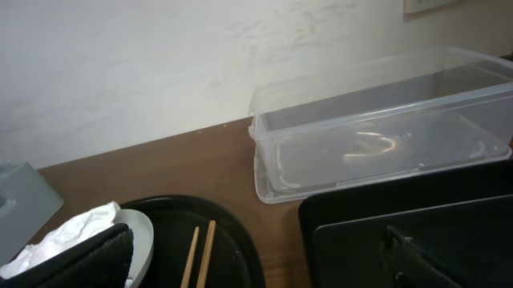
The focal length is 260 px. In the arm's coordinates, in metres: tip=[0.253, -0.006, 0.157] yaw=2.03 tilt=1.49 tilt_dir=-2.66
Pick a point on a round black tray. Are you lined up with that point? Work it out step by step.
Round black tray: at (177, 212)
Where the gripper would land if lowered vertically: below the picture
Error right in the picture ≈ -0.159 m
Error up in the picture ≈ 0.214 m
Picture right, in the arm's axes = (cos(yaw), sin(yaw)) = (cos(2.03), sin(2.03)) = (-0.443, 0.896)
Picture up, in the arm's axes = (-sin(yaw), cos(yaw)) = (-0.896, -0.443)
Move = error right × picture right + error up × picture up = -0.159 × (-0.443, 0.896) + 0.214 × (-0.896, -0.443) = (-0.121, -0.237) m
Goal = tip + move = (0.253, -0.006) + (-0.121, -0.237) = (0.132, -0.243) m
Length of the move = √((-0.121)² + (-0.237)²) = 0.266 m
Lined up (within 0.02 m)? 0.266 ≥ 0.02, so no
